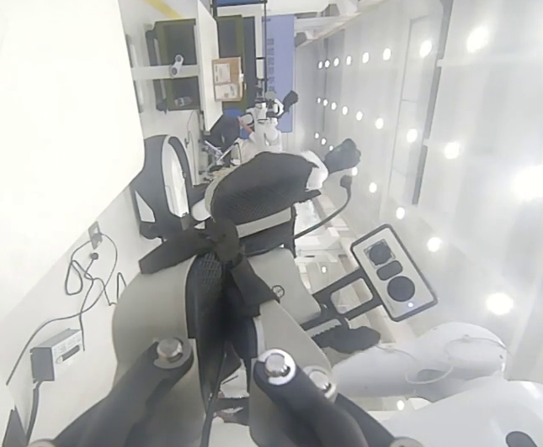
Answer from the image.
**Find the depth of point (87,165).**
0.46 m.

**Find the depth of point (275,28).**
6.10 m.

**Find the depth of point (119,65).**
0.60 m.

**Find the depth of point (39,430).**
1.23 m.

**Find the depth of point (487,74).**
5.18 m.

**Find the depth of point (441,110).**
5.79 m.

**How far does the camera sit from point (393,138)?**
6.58 m.

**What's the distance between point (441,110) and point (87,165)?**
6.07 m.

